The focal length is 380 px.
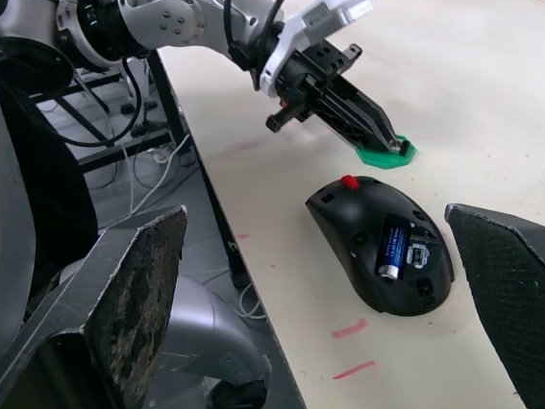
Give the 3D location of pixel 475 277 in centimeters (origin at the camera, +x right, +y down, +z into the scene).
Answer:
(4.8, 1.8, 8.8)

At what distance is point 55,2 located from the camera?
1.031 feet

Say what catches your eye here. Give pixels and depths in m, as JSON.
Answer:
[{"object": "battery", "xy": [390, 247], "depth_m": 0.210}]

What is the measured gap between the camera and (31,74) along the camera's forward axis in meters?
0.314

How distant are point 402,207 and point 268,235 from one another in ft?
0.294

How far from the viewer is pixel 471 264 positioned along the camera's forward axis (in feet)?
0.294

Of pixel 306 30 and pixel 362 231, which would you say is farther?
pixel 306 30

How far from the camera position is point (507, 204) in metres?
0.250

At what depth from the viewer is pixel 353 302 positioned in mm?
212

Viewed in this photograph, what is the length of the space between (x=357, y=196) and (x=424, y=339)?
0.092m

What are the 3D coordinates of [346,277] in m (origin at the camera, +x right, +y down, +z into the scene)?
(0.044, 0.044, 0.226)

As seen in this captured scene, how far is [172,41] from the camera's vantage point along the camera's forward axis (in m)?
0.313

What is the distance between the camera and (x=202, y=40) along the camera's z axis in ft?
1.037

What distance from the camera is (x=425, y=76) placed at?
400 millimetres

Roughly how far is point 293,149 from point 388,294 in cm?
16.5

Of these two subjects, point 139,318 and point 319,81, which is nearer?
point 139,318

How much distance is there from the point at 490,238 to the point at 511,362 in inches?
1.00

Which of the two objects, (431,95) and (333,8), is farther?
(431,95)
